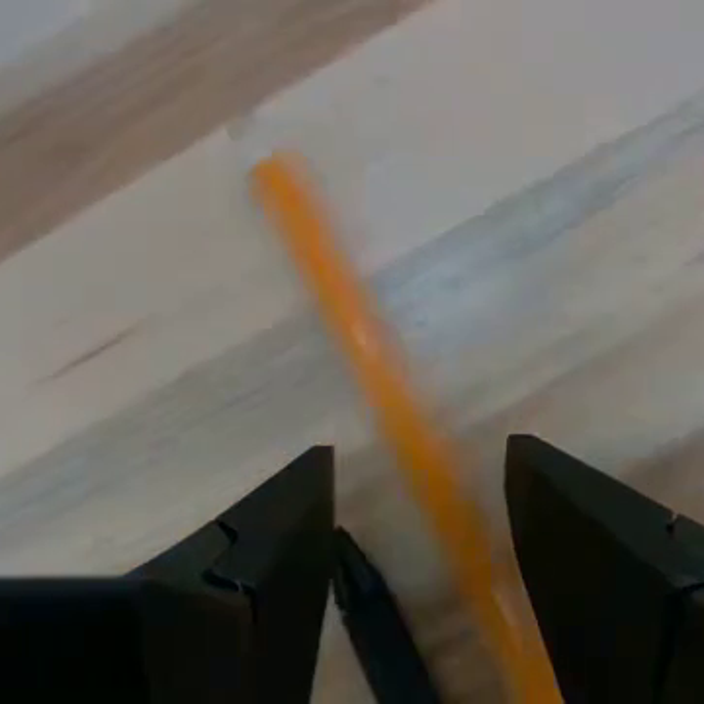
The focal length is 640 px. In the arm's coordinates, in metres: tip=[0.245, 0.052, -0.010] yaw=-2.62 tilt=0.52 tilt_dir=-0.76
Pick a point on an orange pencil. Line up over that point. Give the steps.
Orange pencil: at (366, 362)
Where the gripper would land: (431, 466)
Offset right in the picture ≈ -0.012 m
Offset up in the picture ≈ 0.020 m
Picture right, in the arm's axes = (cos(yaw), sin(yaw)) = (cos(-2.62), sin(-2.62)) = (-0.867, -0.498)
Picture up, in the arm's axes = (-sin(yaw), cos(yaw)) = (0.498, -0.867)
Move = offset right × picture right + offset up × picture up = -0.012 × (-0.867, -0.498) + 0.020 × (0.498, -0.867) = (0.020, -0.011) m
Goal = tip + move = (0.245, 0.052) + (0.020, -0.011) = (0.265, 0.041) m
Length of the move = √(0.020² + (-0.011)²) = 0.023 m
Already lined up (within 0.02 m)? 0.023 ≥ 0.02, so no
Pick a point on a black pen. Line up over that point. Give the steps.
Black pen: at (370, 607)
Where the gripper would land: (431, 466)
Offset right in the picture ≈ -0.011 m
Offset up in the picture ≈ -0.025 m
Picture right, in the arm's axes = (cos(yaw), sin(yaw)) = (cos(-2.62), sin(-2.62)) = (-0.867, -0.498)
Picture up, in the arm's axes = (-sin(yaw), cos(yaw)) = (0.498, -0.867)
Move = offset right × picture right + offset up × picture up = -0.011 × (-0.867, -0.498) + (-0.025) × (0.498, -0.867) = (-0.003, 0.027) m
Goal = tip + move = (0.245, 0.052) + (-0.003, 0.027) = (0.242, 0.079) m
Length of the move = √((-0.003)² + 0.027²) = 0.027 m
Already lined up (within 0.02 m)? 0.027 ≥ 0.02, so no
